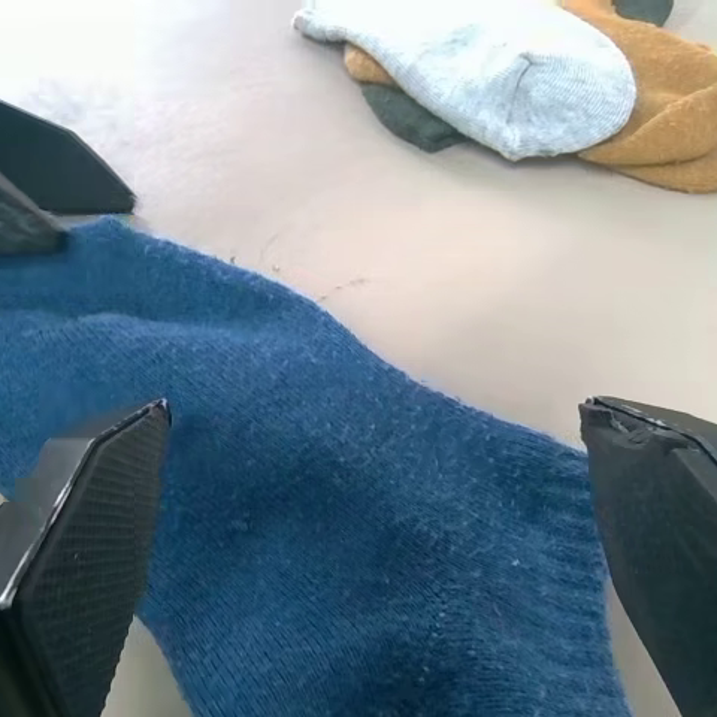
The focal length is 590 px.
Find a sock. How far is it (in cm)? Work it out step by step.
Location: (377, 548)
Edge pixels: (178, 682), (365, 348)
Span in the image = √((365 - 178)² + (682 - 348)²) = 383 px
Actual span ≈ 7.6 cm
Depth = focal length × actual span / span in the image = 590 × 7.6 / 383 = 11.7 cm
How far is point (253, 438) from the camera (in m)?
0.118
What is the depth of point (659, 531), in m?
0.075
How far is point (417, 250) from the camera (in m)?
0.187
